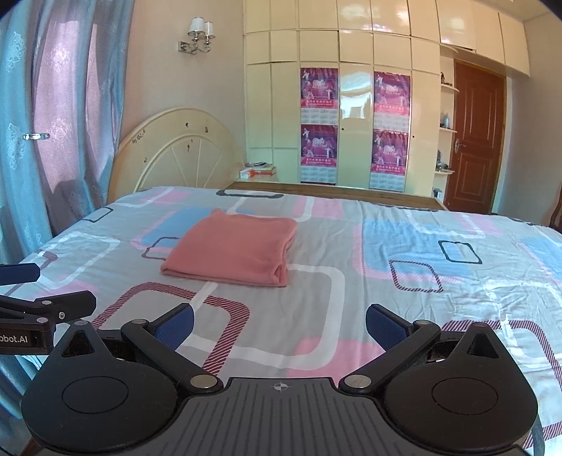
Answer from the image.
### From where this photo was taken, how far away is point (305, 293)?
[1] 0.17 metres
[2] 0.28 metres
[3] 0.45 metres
[3] 0.45 metres

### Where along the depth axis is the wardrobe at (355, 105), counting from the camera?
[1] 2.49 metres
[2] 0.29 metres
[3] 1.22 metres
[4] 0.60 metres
[1] 2.49 metres

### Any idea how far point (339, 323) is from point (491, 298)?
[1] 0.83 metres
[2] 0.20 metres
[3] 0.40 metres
[3] 0.40 metres

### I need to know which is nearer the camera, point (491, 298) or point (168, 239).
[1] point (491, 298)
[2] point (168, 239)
[1] point (491, 298)

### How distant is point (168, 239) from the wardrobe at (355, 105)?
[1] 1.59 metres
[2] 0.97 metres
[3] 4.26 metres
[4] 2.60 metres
[4] 2.60 metres

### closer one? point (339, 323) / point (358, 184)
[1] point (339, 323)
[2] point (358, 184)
[1] point (339, 323)

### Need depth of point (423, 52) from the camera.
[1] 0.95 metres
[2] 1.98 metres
[2] 1.98 metres

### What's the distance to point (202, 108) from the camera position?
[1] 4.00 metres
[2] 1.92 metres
[2] 1.92 metres

